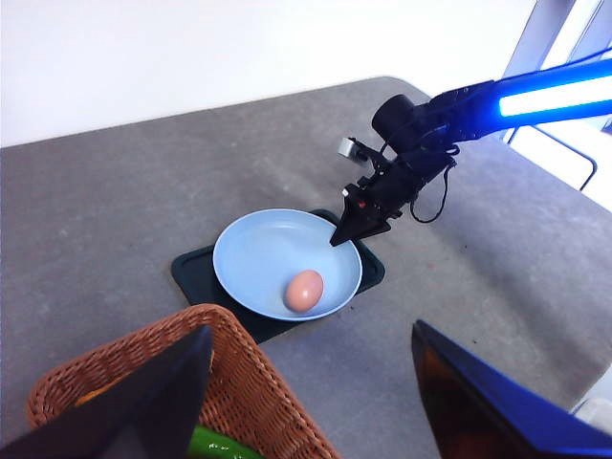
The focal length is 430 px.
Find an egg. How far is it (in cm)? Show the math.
Pixel: (303, 290)
Endpoints: (304, 271), (304, 312)
Size in the image = 312 - 271 = 41 px
Physical size ≈ 5.6 cm
Distance = focal length × physical size / size in the image = 430 × 5.6 / 41 = 58.7 cm
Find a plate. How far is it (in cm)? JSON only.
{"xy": [264, 253], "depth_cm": 62.8}
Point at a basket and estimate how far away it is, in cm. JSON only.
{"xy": [238, 382], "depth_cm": 45.7}
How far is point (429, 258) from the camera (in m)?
0.696
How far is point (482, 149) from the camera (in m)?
1.003
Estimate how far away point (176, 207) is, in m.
0.677
